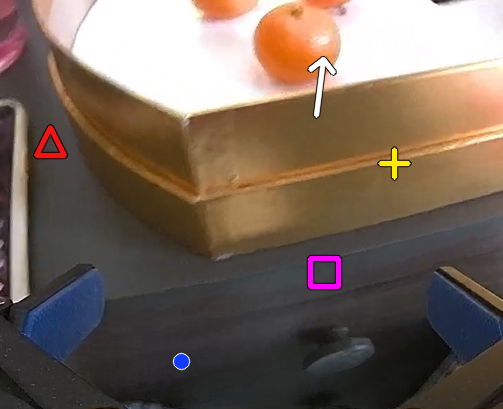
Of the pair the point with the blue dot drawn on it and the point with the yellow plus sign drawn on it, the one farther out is the point with the blue dot drawn on it.
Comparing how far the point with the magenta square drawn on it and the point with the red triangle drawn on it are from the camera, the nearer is the point with the magenta square drawn on it.
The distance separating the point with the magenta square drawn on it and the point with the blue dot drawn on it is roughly 11cm.
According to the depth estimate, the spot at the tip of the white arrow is 26cm from the camera.
